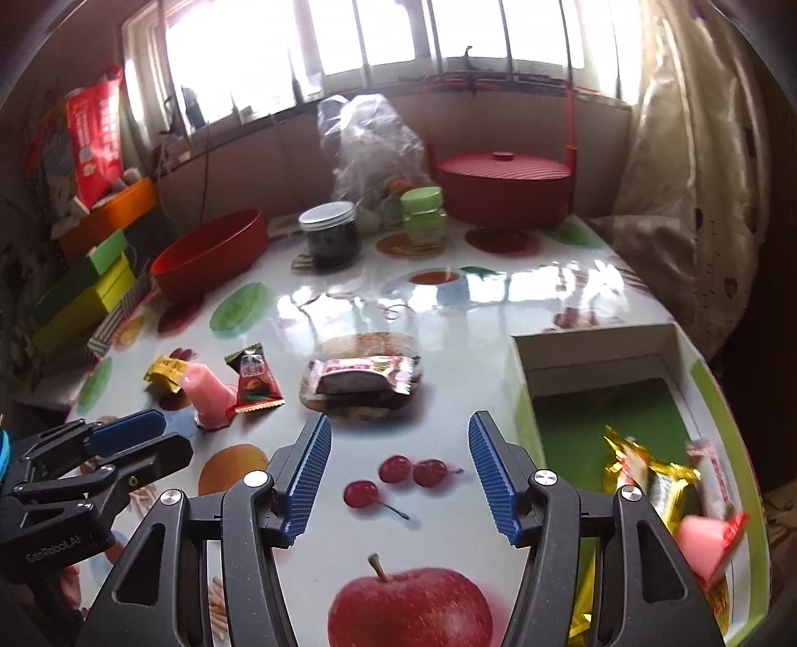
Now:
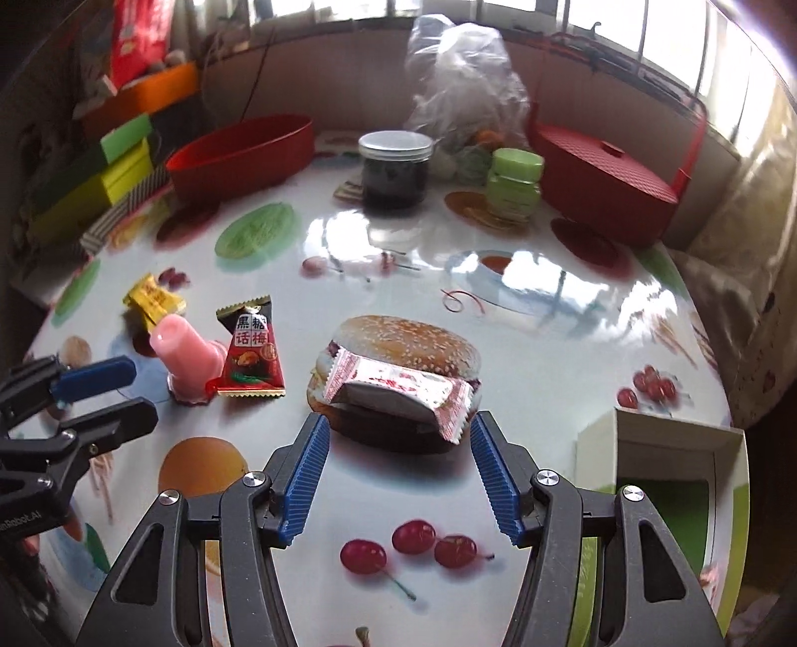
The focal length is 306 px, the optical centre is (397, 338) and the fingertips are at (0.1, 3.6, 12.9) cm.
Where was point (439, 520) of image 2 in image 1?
[411, 452]
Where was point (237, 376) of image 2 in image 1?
[248, 397]
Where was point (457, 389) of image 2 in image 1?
[399, 361]
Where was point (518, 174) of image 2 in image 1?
[423, 207]
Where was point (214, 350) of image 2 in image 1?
[228, 389]
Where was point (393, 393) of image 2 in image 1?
[354, 373]
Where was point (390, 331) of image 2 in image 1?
[349, 343]
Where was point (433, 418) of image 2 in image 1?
[386, 382]
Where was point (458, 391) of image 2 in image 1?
[400, 362]
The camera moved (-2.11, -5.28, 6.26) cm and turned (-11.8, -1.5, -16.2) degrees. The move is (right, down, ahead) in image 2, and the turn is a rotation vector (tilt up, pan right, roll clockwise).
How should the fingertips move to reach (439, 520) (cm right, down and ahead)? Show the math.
In image 1: (411, 452)
Lens distortion: too large to triangulate
Estimated depth: about 12.5 cm
Right of the camera: about 2.0 cm
Down from the camera: about 8.6 cm
Offset = (right, down, depth) - fingertips = (2.0, 8.6, 12.5) - (0.1, 3.6, 12.9) = (1.9, 5.0, -0.4) cm
Between the fingers? no
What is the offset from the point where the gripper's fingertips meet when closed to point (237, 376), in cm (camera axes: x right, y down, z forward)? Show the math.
In image 1: (248, 397)
Lens distortion: significant, but it mostly cancels in the depth
With the camera's turn undone = (248, 397) rotated by (11.8, 1.5, 16.2) degrees = (257, 292)
Disparity in y = 292 - 376 = -84 px
Pixels from centre = 292 - 338 = -46 px
Depth = (focal length * move down - pixels from centre * move ahead) / disparity = (306 * (-5.28) - (-46) * 6.26) / (-84) = (-1615.68 - (-287.96)) / (-84) = -1327.72 / (-84) = 15.8 cm
Right of the camera: about -9.2 cm
Down from the camera: about 2.2 cm
Offset = (right, down, depth) - fingertips = (-9.2, 2.2, 15.8) - (0.1, 3.6, 12.9) = (-9.3, -1.4, 2.9) cm
Between the fingers? no
